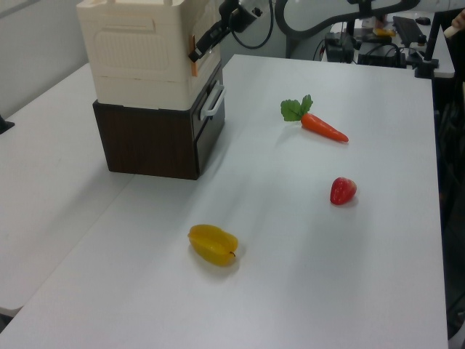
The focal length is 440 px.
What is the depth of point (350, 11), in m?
0.808
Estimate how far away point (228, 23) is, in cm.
95.8
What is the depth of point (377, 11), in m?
0.803
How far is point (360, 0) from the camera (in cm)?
79.5
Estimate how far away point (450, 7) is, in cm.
82.5
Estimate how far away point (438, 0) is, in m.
0.805
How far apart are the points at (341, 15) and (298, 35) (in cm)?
8.4
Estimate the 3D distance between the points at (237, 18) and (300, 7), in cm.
18.0
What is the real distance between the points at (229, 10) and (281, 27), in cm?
15.1
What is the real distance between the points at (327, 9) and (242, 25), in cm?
21.7
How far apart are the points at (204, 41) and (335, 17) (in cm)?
29.6
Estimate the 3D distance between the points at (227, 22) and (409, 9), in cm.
36.7
